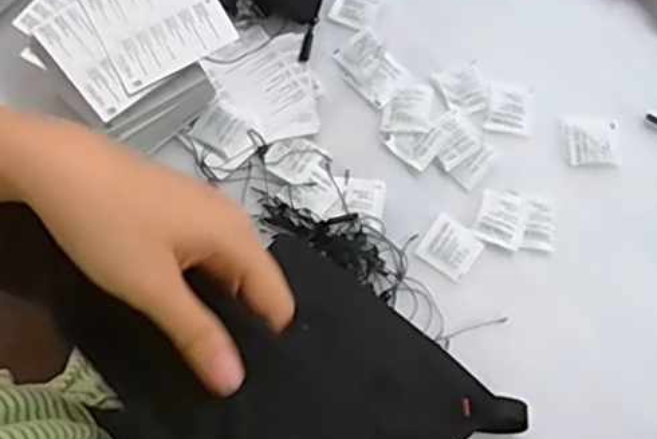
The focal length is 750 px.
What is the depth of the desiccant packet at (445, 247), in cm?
57.2
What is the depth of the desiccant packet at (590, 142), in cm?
59.9
